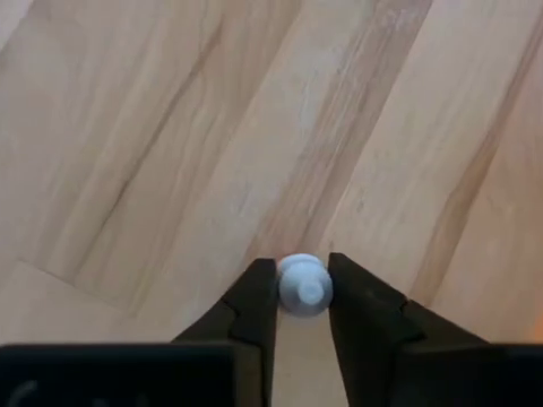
1. Estimate depth: the surface at (365,158). Use inches.
5.2 in.
2. Range to the surface at (313,369) in inches?
4.8 in.
3. Would the surface at (179,236) be more than 2.9 in from the camera in this shot?
Yes.
4. Depth ordering question: the surface at (463,117) in front of the surface at (408,327) relative to the camera?
No.
5. what is distance of the surface at (208,207) to the camera
Use inches.
5.0 in.
